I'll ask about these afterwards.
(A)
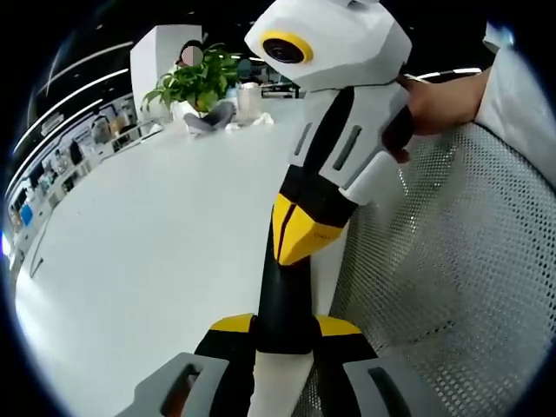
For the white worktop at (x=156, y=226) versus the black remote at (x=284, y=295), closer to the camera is the black remote.
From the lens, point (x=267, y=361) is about 10.2 centimeters away.
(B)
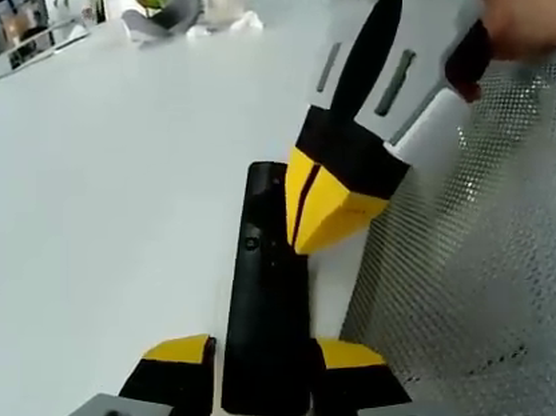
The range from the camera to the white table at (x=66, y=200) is 18.4 centimeters.
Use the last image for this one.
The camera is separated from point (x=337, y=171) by 10.0 centimeters.
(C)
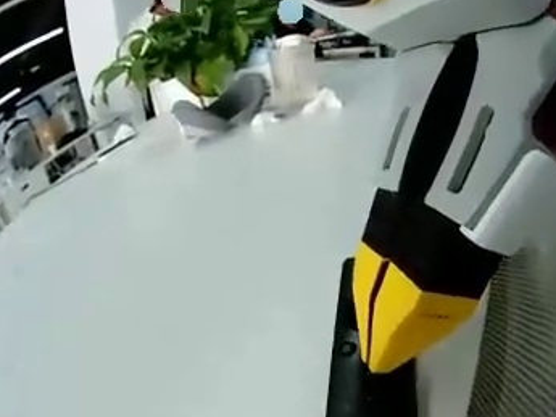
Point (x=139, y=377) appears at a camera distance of 18.0 centimeters.
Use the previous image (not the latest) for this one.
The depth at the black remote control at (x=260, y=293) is 13.4 centimeters.
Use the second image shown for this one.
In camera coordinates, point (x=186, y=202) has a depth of 18.7 centimeters.
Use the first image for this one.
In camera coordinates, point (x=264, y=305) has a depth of 11.6 centimeters.
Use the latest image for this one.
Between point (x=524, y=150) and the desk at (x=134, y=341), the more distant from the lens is the desk at (x=134, y=341).
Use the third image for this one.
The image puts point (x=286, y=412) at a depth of 13.7 centimeters.
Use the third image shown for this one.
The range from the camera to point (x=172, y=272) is 26.3 centimeters.
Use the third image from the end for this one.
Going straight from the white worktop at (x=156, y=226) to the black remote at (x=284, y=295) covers 19.6 centimeters.
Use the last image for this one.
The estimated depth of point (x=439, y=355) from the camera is 13.8 centimeters.
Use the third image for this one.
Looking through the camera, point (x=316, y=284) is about 20.6 centimeters away.
